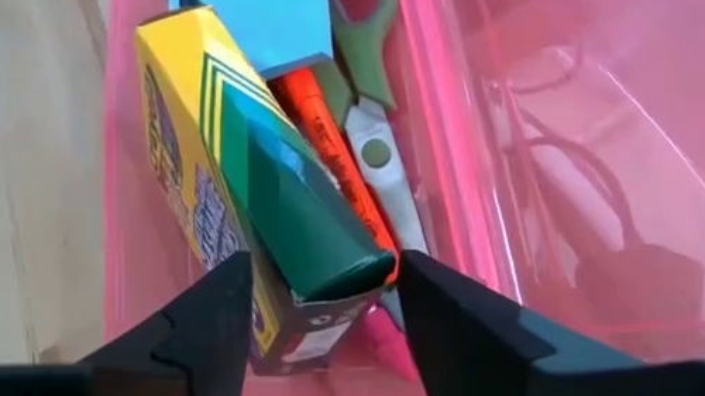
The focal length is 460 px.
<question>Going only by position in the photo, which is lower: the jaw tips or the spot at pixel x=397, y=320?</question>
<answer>the spot at pixel x=397, y=320</answer>
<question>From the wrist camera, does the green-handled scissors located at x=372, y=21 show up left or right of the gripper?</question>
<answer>right</answer>
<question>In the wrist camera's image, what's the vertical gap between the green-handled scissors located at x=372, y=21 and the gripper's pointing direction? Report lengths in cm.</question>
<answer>up 5.5 cm</answer>
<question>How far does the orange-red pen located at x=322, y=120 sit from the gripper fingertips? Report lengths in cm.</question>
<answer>about 7.6 cm</answer>
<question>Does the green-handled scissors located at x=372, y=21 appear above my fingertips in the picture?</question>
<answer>yes</answer>
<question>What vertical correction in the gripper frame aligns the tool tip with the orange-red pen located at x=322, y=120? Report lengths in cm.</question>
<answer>up 2.0 cm</answer>
